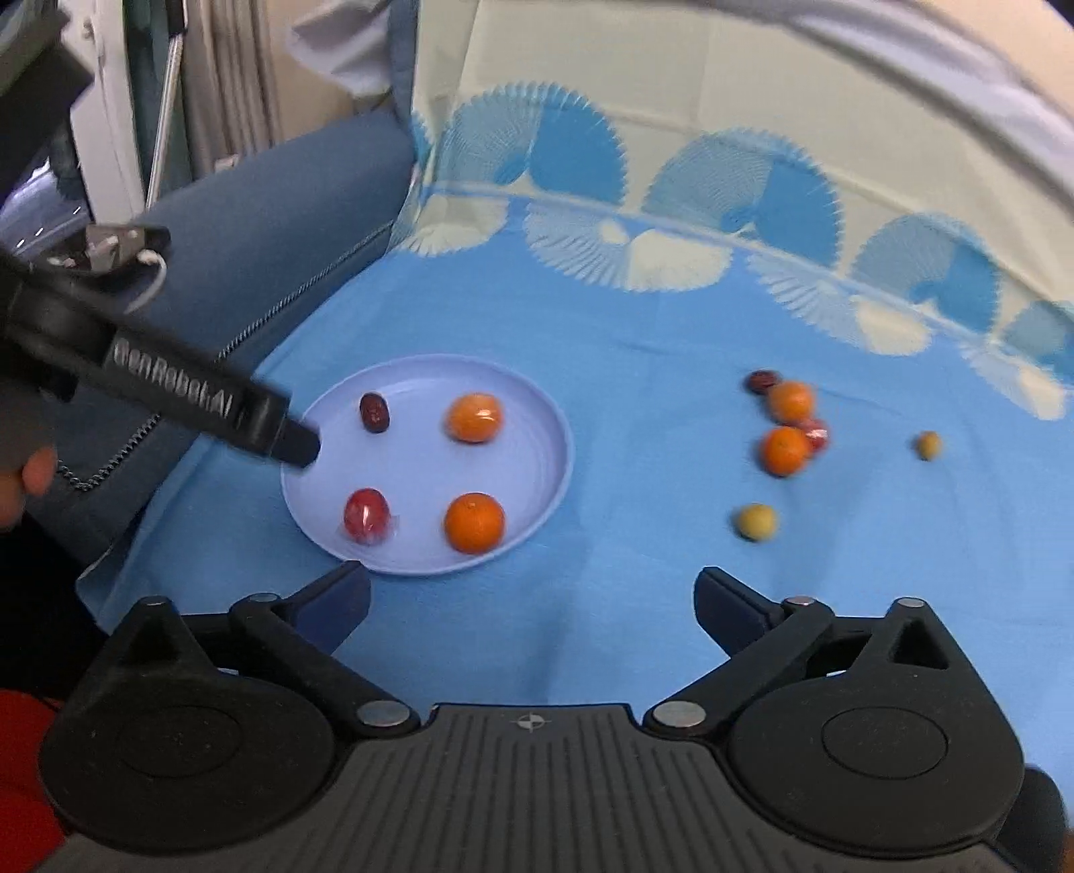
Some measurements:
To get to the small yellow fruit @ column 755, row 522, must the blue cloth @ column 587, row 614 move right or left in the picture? Right
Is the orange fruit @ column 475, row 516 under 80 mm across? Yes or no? Yes
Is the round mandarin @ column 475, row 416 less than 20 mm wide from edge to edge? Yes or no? No
